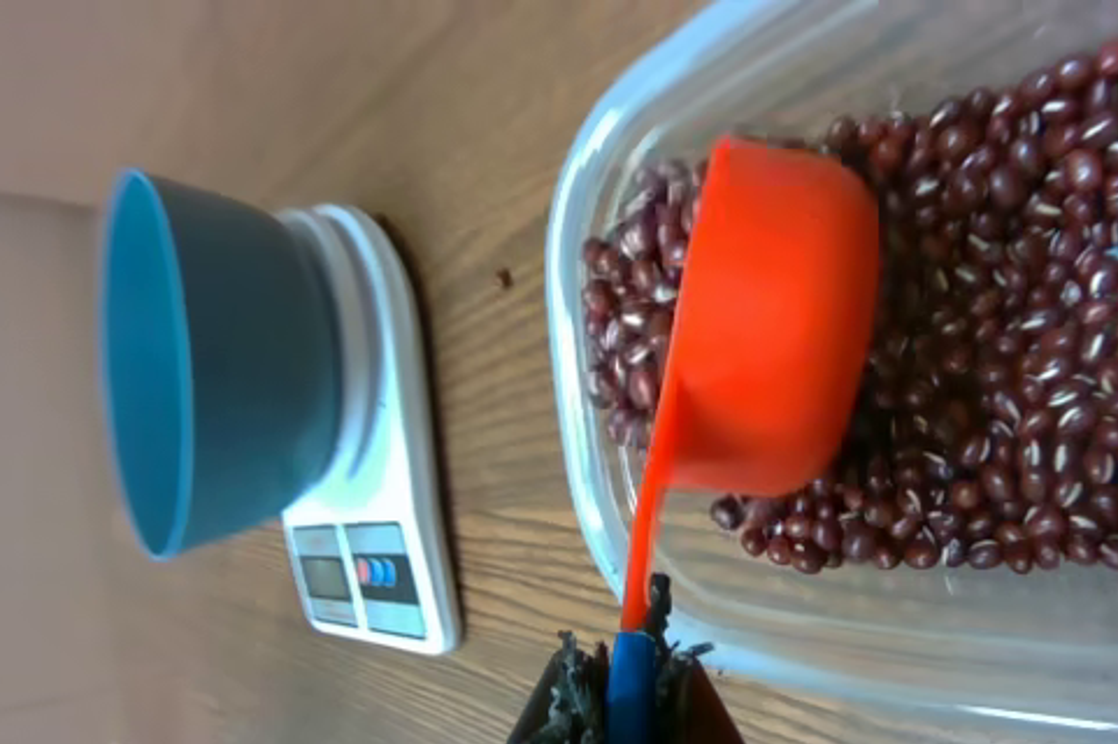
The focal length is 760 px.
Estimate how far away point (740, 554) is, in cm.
22.4
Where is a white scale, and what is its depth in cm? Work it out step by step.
Position in the image: (363, 524)
Endpoints: (323, 205), (380, 643)
Size in pixels = √((380 - 323)² + (643 - 205)²) = 442 px
Actual size ≈ 21.2 cm
Distance from the camera = focal length · actual size / size in pixels = 760 · 21.2 / 442 = 36.5 cm
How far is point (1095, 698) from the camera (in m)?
0.159
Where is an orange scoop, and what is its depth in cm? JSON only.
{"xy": [777, 301], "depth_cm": 12.0}
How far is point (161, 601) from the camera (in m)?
0.772
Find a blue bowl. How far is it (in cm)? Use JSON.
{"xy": [219, 312], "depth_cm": 27.2}
